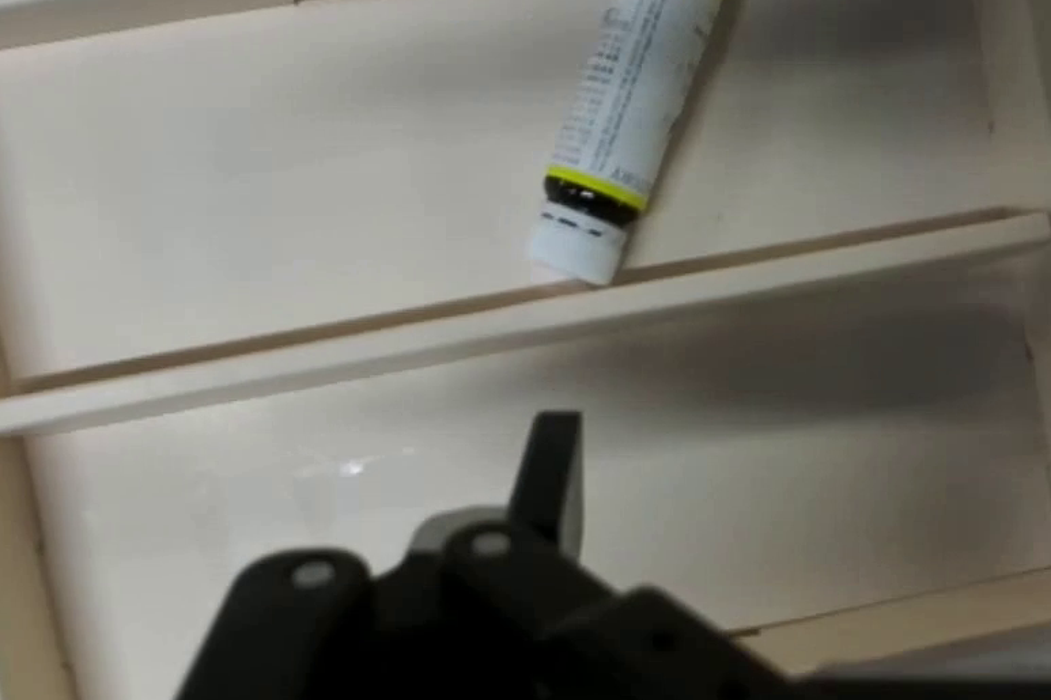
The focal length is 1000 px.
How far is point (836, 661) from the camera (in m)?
0.236
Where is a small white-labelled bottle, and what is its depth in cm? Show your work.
Pixel: (638, 76)
Opposite edges: (575, 89), (678, 129)
Span in pixels = √((678 - 575)² + (129 - 89)²) = 110 px
Actual span ≈ 2.6 cm
Distance from the camera = focal length · actual span / span in pixels = 1000 · 2.6 / 110 = 23.6 cm
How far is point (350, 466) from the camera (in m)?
0.240
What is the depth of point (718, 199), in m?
0.248
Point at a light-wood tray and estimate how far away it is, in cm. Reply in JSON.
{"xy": [502, 322], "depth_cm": 22.8}
